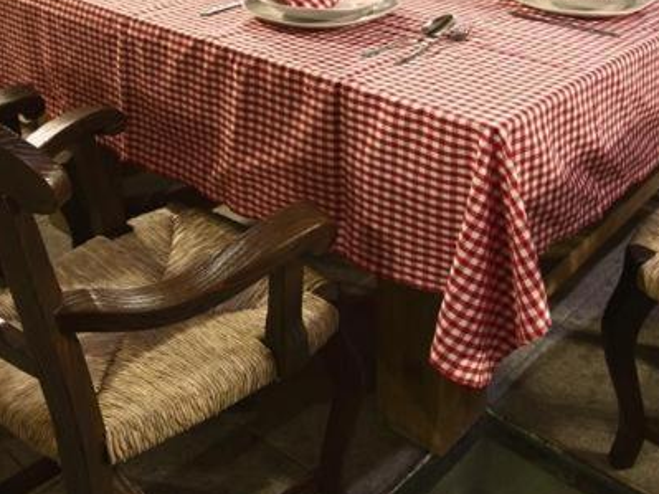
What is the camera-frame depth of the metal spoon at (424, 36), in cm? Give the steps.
Edges: (365, 58), (452, 14)
True span parallel to the image plane ≈ 16.8 cm
Apparent span = √((452 - 365)² + (58 - 14)²) = 97 px
Focal length ≈ 1020 px
Distance from the camera = focal length × true span / apparent span = 1020 × 16.8 / 97 = 176.7 cm
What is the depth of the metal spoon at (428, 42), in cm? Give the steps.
Edges: (395, 61), (470, 31)
True span parallel to the image plane ≈ 13.6 cm
Apparent span = √((470 - 395)² + (61 - 31)²) = 81 px
Distance from the camera = focal length × true span / apparent span = 1020 × 13.6 / 81 = 171.3 cm
